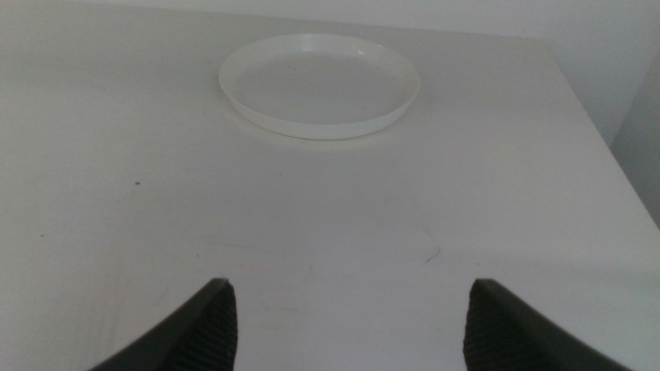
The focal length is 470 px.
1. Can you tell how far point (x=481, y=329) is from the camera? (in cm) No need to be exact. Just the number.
11
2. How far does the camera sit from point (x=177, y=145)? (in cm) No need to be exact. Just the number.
37
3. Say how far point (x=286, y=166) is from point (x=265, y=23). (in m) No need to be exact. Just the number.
0.28
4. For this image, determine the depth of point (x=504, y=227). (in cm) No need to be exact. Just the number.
32
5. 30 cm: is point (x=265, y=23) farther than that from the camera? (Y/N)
Y
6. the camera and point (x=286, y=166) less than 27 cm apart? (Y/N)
N
